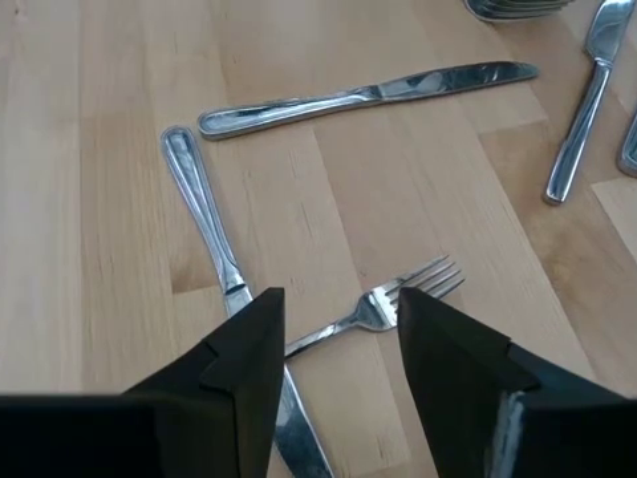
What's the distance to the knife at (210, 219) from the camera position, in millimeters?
231 millimeters or so.
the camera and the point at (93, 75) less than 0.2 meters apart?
no
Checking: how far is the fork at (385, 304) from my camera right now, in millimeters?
Around 214 millimeters.
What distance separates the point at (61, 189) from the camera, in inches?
Its depth is about 9.6 inches.
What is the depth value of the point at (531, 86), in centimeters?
Somewhere near 27.4 centimeters.
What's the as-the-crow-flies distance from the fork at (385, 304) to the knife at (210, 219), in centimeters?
Somewhere around 10.3 centimeters.
